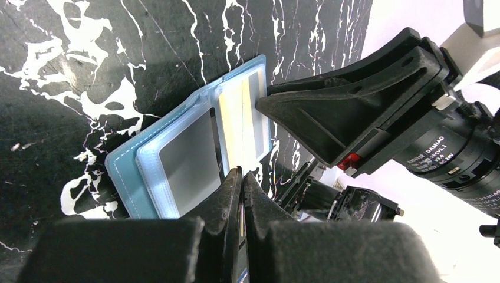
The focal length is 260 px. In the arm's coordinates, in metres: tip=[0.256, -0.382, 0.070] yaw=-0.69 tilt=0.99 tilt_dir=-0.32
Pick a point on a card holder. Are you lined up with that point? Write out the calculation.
Card holder: at (177, 157)
Spot straight below the gripper: (191, 151)
Gap right in the picture ≈ -0.013 m
Gap up in the picture ≈ 0.003 m
Picture right, in the arm's axes = (cos(yaw), sin(yaw)) = (cos(-0.69), sin(-0.69)) = (0.771, -0.637)
Picture up, in the arm's axes = (-sin(yaw), cos(yaw)) = (0.637, 0.771)
Move = gap right × picture right + gap up × picture up = -0.013 × (0.771, -0.637) + 0.003 × (0.637, 0.771) = (-0.008, 0.011) m
Goal = tip + move = (0.256, -0.382) + (-0.008, 0.011) = (0.248, -0.371) m
Distance to move = √((-0.008)² + 0.011²) = 0.014 m
Lined up (within 0.02 m)? 0.014 < 0.02, so yes
